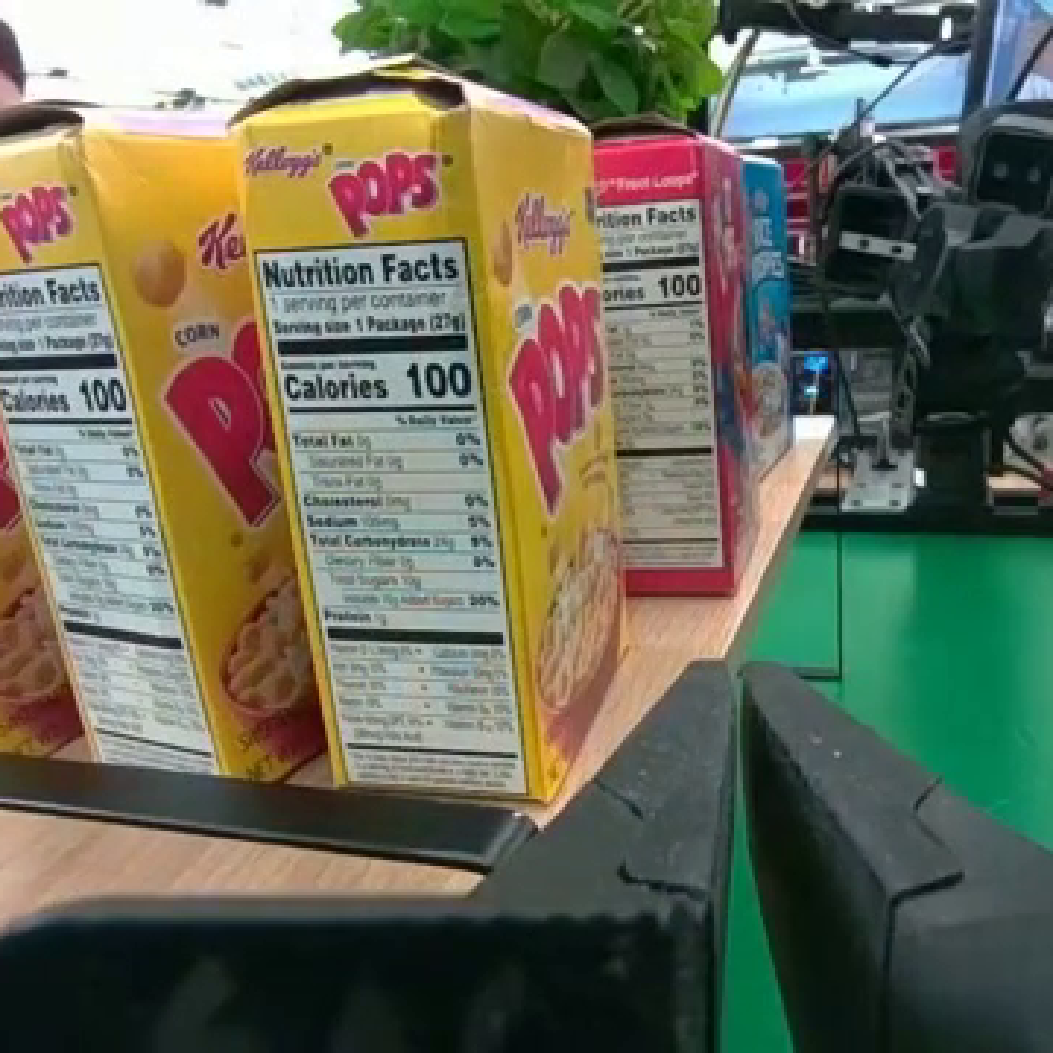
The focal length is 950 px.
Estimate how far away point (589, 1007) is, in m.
0.036
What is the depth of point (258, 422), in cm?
17.4
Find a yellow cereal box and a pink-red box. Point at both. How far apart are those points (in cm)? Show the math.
Yellow cereal box: pixel (416, 179), depth ≈ 13.8 cm
Pink-red box: pixel (671, 174), depth ≈ 23.0 cm
Gap in the image plane ≈ 5.3 cm
Depth gap = 23.0 - 13.8 = 9.2 cm
Distance = √(gap in the image plane² + depth gap²) = √(5.3² + 9.2²) = 10.6 cm
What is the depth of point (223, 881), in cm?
16.1
